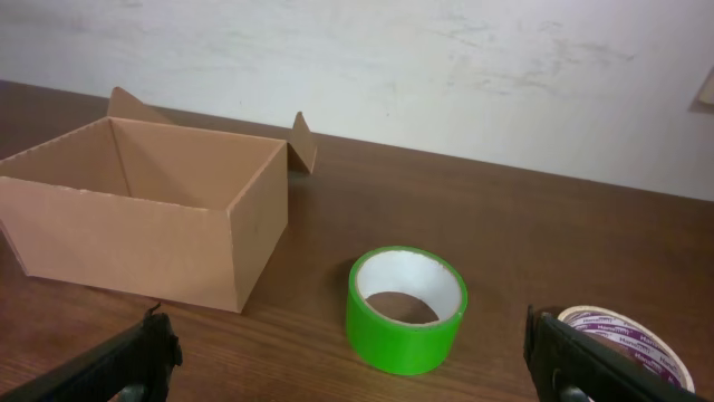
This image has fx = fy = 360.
Q1. Could you estimate how far the green tape roll at (405, 347) is from the fingertips of the gripper?
A1. 170 mm

Q2. If the hand keeps moving straight where it points, how far until the fingertips are level with the box at (147, 211)?
A2. 153 mm

Q3. Tell me if the box at (147, 211) is further right than the fingers. Write 1 for yes and 0 for no.
A3. 0

